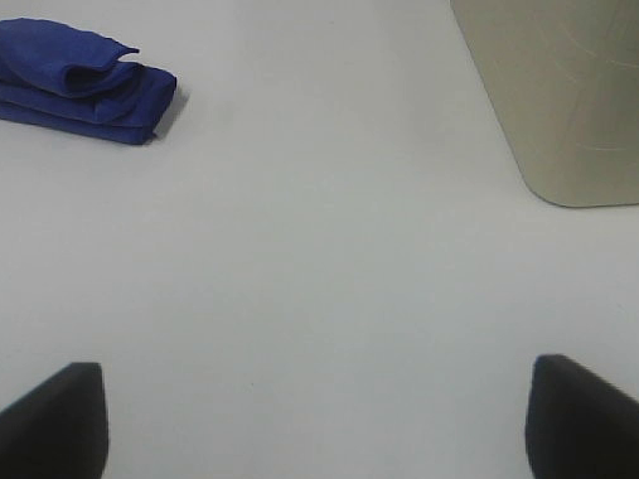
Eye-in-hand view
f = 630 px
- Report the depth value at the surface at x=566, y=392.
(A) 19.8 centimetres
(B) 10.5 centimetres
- (B)
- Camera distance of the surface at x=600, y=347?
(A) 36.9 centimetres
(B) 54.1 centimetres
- (A)
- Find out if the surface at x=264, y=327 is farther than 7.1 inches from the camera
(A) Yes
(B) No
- (A)
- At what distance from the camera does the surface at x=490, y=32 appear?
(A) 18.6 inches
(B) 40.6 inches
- (A)
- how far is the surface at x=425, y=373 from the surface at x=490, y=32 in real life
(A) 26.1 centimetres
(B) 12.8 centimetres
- (A)
